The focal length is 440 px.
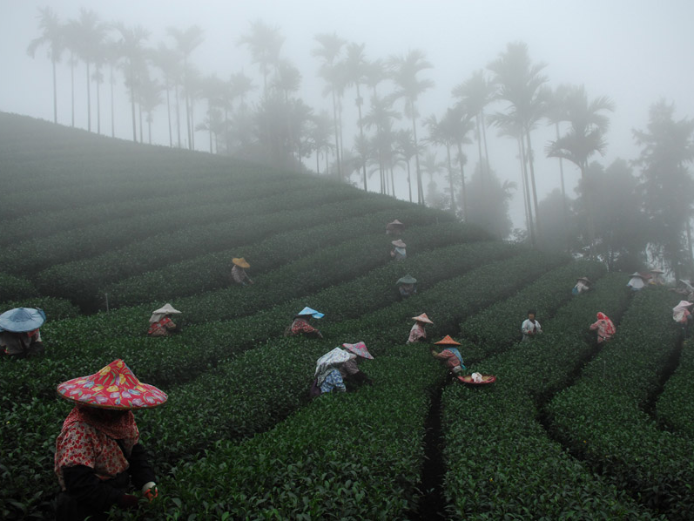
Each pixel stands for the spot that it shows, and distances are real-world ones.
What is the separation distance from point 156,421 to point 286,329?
7.23 metres

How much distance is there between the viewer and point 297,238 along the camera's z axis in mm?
23534

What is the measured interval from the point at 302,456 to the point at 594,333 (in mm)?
14223

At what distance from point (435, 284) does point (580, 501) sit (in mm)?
14927

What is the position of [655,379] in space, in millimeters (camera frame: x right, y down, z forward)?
(9189, 3544, 12787)

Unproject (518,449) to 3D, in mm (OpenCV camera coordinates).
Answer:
(3256, 3574, 8239)

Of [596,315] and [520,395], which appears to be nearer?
[520,395]

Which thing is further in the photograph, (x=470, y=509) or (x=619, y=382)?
(x=619, y=382)

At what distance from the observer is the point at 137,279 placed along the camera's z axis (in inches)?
734

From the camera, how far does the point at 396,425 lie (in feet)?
28.9

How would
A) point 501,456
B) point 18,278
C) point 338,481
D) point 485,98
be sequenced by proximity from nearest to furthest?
point 338,481 → point 501,456 → point 18,278 → point 485,98

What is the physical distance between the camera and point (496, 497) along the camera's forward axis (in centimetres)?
637

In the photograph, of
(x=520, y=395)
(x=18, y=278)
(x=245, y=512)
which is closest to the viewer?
(x=245, y=512)

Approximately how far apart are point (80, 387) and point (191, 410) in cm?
454

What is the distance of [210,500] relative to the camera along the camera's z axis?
5218 mm

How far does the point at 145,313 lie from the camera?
623 inches

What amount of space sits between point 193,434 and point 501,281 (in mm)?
17497

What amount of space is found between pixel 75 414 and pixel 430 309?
14679 millimetres

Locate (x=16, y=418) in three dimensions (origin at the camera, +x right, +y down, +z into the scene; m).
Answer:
(-5.08, 2.44, 7.02)

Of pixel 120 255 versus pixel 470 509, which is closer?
pixel 470 509

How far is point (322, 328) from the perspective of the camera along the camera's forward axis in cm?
1573

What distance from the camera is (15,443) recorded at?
6.47 m

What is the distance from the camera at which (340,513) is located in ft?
17.7
